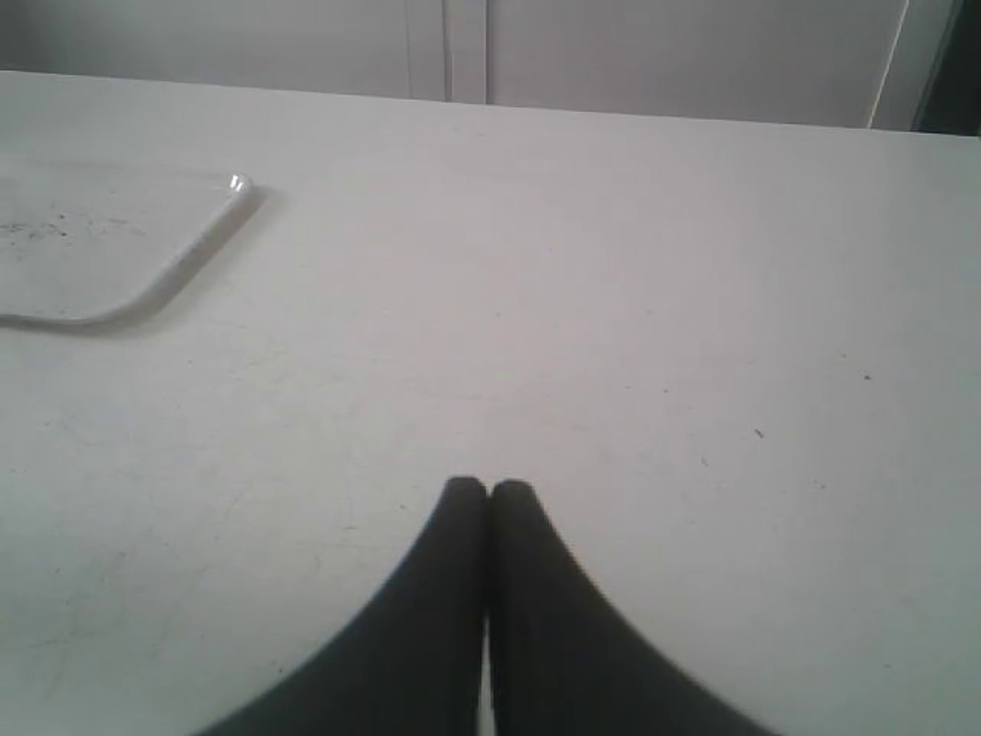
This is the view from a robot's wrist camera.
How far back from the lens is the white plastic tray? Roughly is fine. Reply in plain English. The depth is 50 centimeters.
